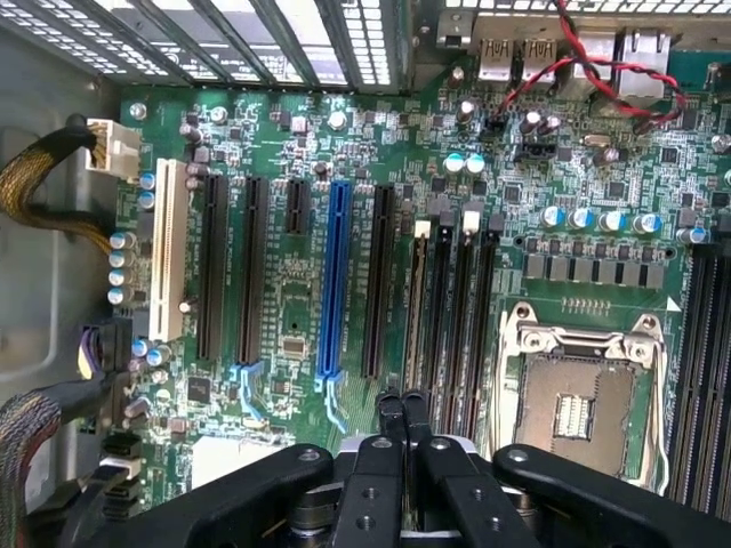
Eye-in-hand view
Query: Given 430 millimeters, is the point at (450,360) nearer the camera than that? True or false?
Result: true
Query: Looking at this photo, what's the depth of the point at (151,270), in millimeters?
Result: about 225 millimeters
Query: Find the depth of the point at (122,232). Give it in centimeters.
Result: about 21.9 centimeters
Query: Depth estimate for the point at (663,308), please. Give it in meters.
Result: about 0.201 meters
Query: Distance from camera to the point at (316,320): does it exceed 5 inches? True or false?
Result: true
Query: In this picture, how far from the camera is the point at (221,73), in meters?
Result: about 0.202 meters
